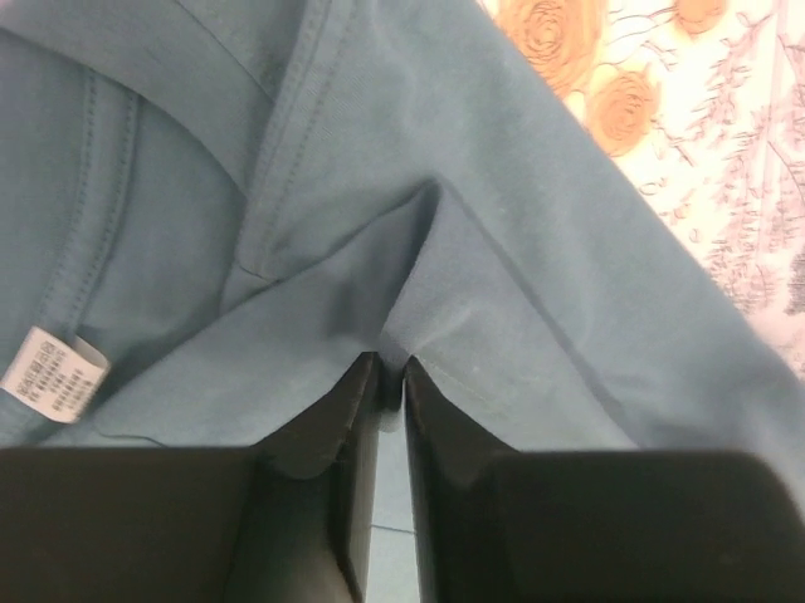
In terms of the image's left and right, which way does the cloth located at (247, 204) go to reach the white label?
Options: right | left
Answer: left
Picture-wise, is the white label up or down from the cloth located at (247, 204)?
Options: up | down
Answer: down
